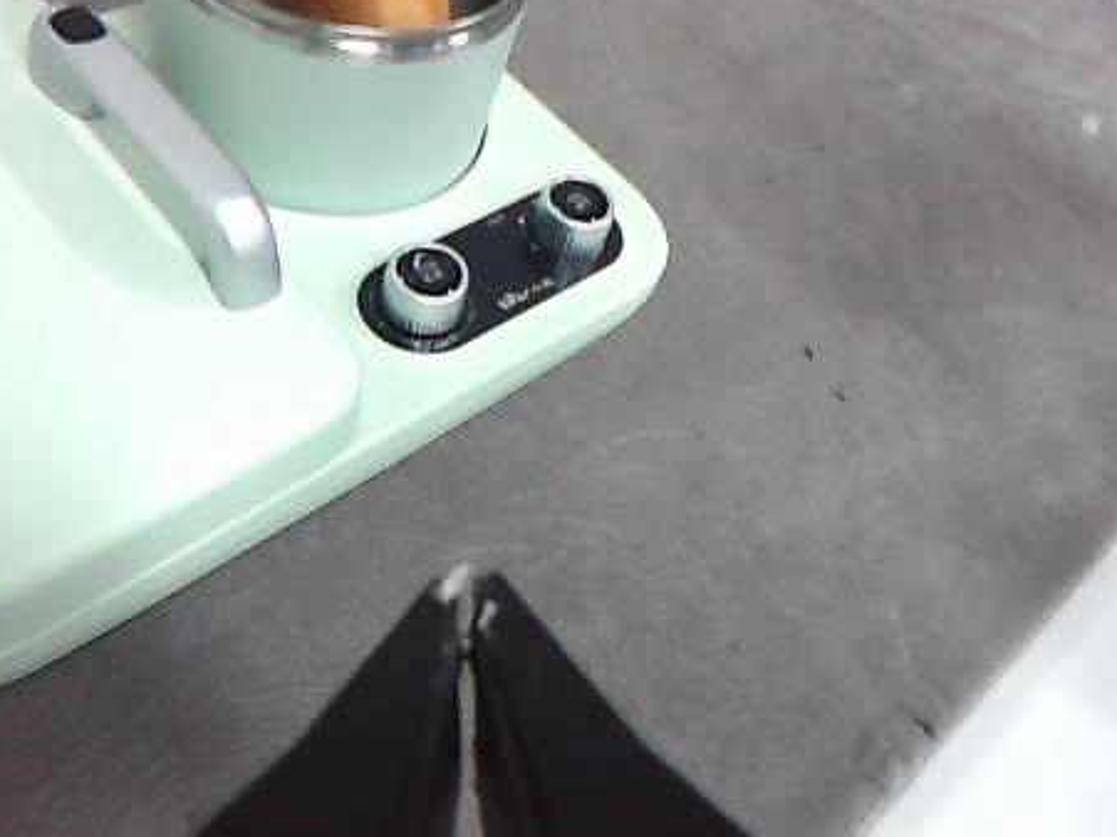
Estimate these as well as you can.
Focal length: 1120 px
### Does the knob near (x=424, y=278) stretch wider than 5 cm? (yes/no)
no

